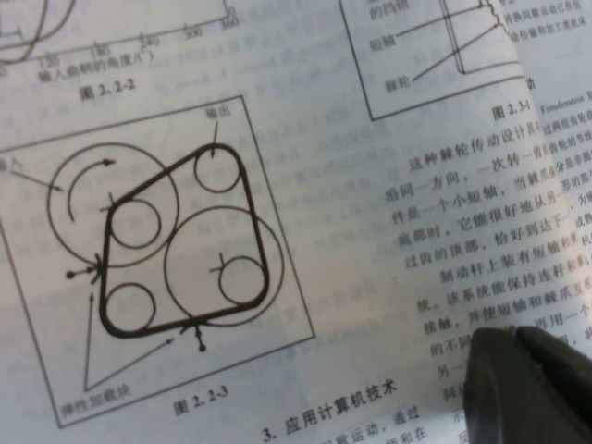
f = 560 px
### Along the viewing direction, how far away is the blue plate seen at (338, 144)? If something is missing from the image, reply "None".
None

